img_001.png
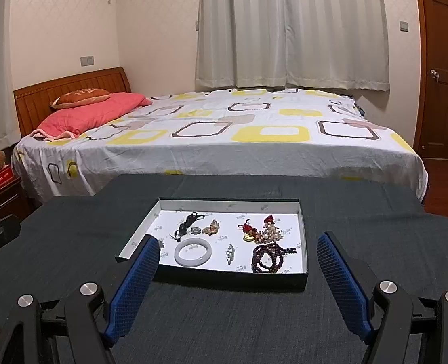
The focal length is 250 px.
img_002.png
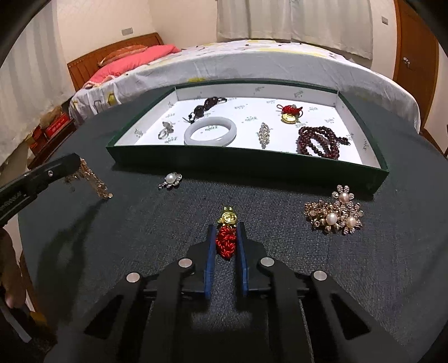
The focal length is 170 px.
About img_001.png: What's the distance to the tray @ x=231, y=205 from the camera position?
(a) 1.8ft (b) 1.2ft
(a)

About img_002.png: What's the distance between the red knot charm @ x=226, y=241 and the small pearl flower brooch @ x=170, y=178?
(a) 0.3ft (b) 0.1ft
(a)

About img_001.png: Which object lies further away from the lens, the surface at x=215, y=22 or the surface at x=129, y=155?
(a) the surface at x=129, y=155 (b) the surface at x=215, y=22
(b)

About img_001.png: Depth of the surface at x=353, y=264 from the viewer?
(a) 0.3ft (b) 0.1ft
(a)

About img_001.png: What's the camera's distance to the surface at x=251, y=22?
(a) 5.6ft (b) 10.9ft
(a)

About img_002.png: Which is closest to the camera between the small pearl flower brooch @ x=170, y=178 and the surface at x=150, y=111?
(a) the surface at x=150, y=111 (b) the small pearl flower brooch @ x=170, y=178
(b)

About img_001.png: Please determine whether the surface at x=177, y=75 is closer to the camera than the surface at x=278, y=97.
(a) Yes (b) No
(b)

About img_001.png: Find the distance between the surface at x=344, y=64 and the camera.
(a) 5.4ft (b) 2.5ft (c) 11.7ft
(a)

